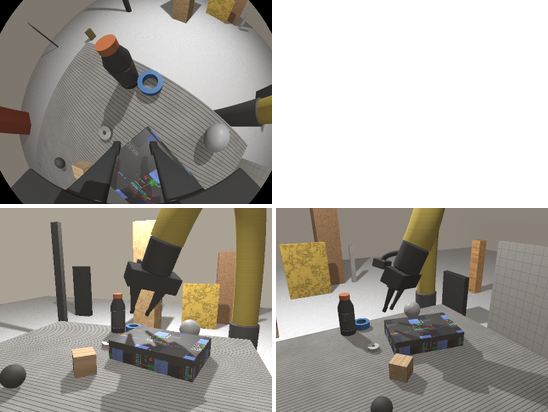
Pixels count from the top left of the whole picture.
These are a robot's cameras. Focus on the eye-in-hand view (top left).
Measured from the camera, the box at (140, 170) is 13 centimetres away.
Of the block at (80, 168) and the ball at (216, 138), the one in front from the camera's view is the ball.
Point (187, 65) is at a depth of 82 centimetres.
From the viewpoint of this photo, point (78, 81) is 25 centimetres away.
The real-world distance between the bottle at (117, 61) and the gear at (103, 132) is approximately 15 centimetres.
